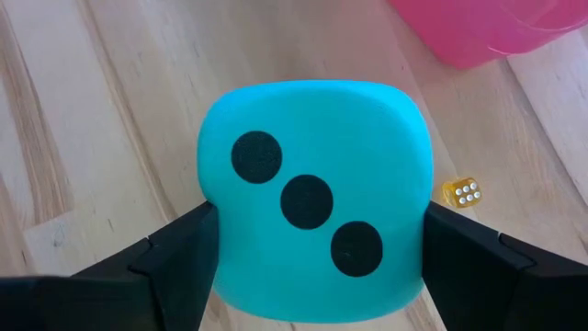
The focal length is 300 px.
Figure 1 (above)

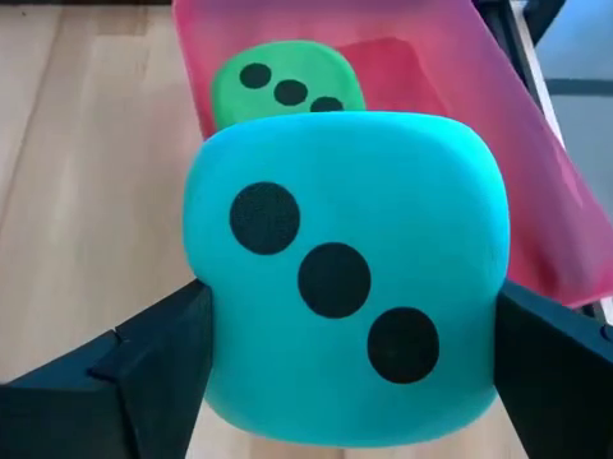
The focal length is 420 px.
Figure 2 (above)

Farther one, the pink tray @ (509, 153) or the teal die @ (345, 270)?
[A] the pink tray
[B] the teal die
[A] the pink tray
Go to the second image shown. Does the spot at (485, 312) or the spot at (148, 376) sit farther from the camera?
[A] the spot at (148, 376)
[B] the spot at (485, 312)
[B] the spot at (485, 312)
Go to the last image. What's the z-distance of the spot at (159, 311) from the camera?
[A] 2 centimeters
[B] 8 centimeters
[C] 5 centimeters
[B] 8 centimeters
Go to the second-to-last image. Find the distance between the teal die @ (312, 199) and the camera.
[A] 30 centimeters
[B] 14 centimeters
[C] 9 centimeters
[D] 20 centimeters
[C] 9 centimeters
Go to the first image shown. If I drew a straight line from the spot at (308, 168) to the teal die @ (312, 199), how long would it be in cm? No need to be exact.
1 centimeter
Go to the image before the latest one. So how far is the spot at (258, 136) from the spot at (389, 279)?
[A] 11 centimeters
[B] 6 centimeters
[B] 6 centimeters
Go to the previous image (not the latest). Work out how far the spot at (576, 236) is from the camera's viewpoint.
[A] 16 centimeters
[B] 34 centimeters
[A] 16 centimeters
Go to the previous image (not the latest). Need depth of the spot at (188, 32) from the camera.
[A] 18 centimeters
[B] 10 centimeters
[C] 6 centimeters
[A] 18 centimeters
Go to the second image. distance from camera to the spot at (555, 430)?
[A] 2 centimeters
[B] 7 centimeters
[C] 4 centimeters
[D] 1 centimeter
[B] 7 centimeters
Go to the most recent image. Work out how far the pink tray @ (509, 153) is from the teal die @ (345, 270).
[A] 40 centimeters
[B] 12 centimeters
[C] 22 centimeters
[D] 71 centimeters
[C] 22 centimeters
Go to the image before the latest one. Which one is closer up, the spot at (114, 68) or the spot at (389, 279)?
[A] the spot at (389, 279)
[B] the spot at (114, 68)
[A] the spot at (389, 279)
